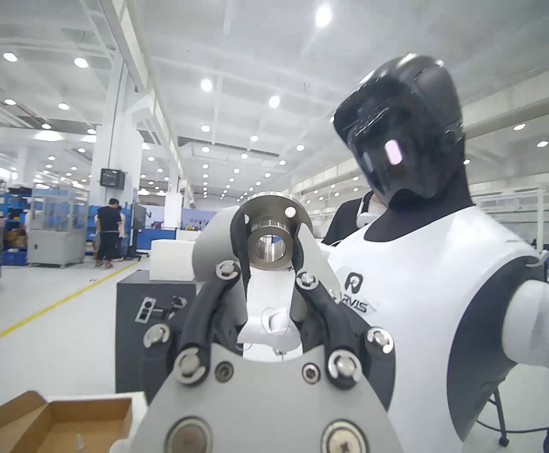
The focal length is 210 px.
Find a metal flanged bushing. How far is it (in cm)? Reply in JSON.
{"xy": [275, 214], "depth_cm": 13.4}
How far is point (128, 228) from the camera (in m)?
5.837
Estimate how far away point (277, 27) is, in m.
3.372
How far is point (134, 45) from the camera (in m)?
3.557
